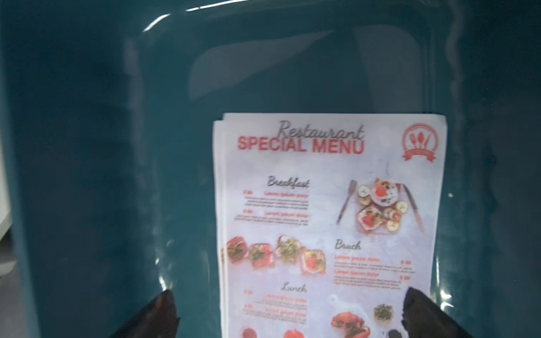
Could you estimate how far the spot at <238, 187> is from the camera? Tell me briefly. Its depth is about 167 mm.
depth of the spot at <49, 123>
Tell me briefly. 143 mm from the camera.
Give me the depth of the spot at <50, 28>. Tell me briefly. It's about 136 mm away.
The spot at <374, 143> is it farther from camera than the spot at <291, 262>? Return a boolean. false
